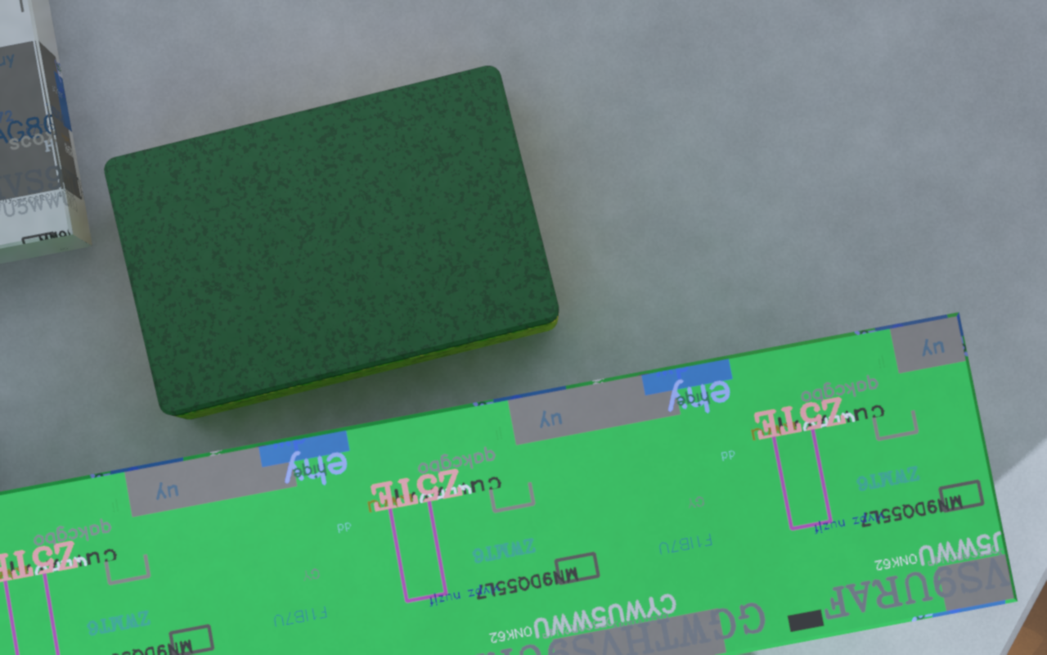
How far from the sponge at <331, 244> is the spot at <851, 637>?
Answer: It's about 17.0 centimetres.
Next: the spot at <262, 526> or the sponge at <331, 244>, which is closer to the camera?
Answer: Should be the spot at <262, 526>.
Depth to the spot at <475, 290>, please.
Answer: Approximately 56.8 centimetres.
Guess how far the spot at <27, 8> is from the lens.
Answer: Somewhere near 57.9 centimetres.
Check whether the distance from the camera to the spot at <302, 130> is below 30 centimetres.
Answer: nope
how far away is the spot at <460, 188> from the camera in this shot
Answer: Approximately 57.0 centimetres.
